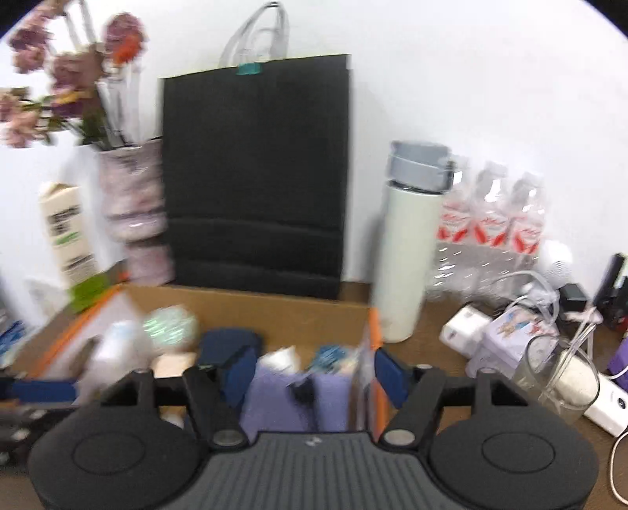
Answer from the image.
depth reading for the spot at pixel <181, 328> (inches): 11.2
depth reading for the white flask at <408, 255> (inches): 11.2
far object the spot at pixel <422, 295> vs the purple cloth at <275, 400>: spot at pixel <422, 295>
farthest of the spot at pixel <554, 299> and the spot at pixel <92, 342>: spot at pixel <554, 299>
the spot at pixel <75, 316> depth estimate (inches): 14.0
